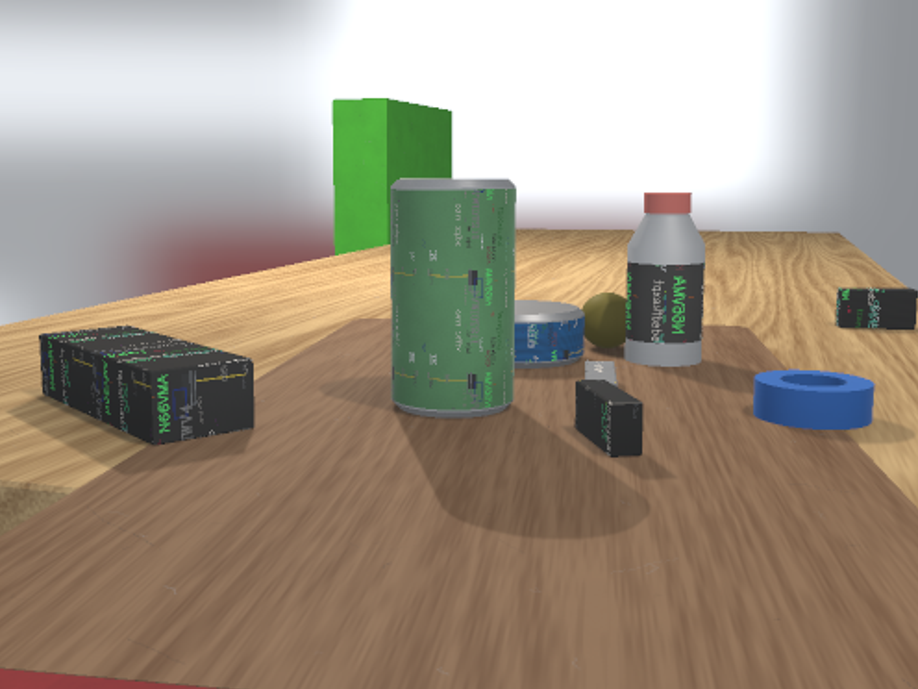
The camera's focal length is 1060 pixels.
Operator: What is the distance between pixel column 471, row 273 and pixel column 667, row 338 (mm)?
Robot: 206
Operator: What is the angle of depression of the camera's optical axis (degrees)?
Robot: 9
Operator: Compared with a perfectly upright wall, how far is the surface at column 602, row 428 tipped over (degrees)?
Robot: 0
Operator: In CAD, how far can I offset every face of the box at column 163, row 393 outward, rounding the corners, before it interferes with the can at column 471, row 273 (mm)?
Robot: 80
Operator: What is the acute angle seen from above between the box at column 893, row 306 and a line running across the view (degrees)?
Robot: 5
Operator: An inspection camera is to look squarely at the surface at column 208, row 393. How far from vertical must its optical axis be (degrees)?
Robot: 90
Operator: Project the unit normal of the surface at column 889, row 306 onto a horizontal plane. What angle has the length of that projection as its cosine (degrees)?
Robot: 0
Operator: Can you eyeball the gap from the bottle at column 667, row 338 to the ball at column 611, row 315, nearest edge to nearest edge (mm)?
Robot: 11
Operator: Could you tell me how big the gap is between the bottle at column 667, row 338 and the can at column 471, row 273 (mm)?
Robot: 143
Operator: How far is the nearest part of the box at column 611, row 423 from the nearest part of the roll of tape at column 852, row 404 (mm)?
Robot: 85
